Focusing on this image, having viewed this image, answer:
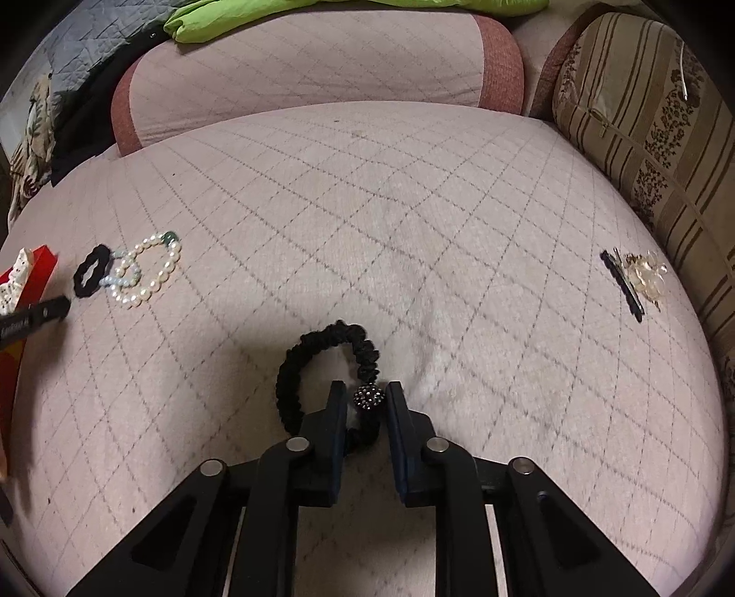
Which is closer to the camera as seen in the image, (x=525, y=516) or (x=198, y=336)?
(x=525, y=516)

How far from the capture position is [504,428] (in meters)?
0.111

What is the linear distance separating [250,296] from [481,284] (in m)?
0.133

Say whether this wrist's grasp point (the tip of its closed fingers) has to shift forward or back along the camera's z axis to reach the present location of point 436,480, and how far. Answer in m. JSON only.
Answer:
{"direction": "back", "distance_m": 0.064}

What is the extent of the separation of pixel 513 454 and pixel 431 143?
272mm

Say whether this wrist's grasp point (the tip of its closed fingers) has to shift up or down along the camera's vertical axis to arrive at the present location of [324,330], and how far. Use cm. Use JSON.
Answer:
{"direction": "up", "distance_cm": 3.0}

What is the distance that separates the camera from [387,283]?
15.4 cm

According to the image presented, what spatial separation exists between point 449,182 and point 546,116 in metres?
0.424

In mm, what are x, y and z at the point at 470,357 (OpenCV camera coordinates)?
(53, 20, 131)

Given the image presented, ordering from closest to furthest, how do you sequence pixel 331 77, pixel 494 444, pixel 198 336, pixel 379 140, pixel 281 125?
pixel 494 444 < pixel 198 336 < pixel 379 140 < pixel 281 125 < pixel 331 77

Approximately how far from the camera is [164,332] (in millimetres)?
141

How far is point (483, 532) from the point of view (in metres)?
0.043

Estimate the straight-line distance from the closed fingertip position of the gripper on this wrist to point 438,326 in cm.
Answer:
5.0

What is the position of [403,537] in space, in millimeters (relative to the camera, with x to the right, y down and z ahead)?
(17, 92, 90)

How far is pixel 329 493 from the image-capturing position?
0.203 feet

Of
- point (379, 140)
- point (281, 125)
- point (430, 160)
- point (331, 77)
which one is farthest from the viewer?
point (331, 77)

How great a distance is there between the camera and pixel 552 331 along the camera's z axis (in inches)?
5.32

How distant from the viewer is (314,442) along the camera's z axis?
0.078m

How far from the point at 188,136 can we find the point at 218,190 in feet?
0.741

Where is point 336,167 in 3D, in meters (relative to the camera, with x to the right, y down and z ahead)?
(-0.023, -0.126, 0.214)

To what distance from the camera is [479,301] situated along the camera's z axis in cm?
14.7

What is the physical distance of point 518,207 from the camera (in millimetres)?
189

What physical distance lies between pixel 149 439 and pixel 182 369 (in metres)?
0.045

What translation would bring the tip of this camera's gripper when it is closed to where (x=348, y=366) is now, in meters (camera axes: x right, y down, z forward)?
(-0.008, -0.013, 0.003)

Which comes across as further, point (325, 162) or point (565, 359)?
point (325, 162)

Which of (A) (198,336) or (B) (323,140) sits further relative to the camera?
(B) (323,140)

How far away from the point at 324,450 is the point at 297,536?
59 mm
